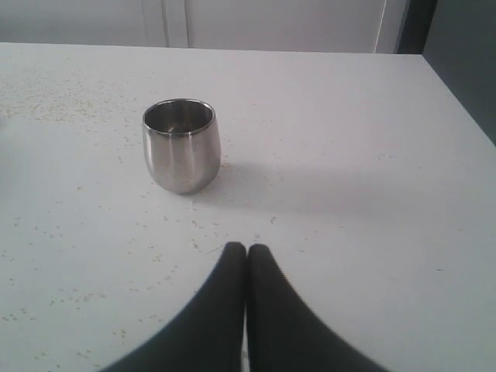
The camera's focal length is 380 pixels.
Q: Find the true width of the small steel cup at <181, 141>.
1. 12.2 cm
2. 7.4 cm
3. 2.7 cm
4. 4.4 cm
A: 2.
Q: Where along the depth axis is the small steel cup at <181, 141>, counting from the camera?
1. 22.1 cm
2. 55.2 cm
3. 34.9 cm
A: 3.
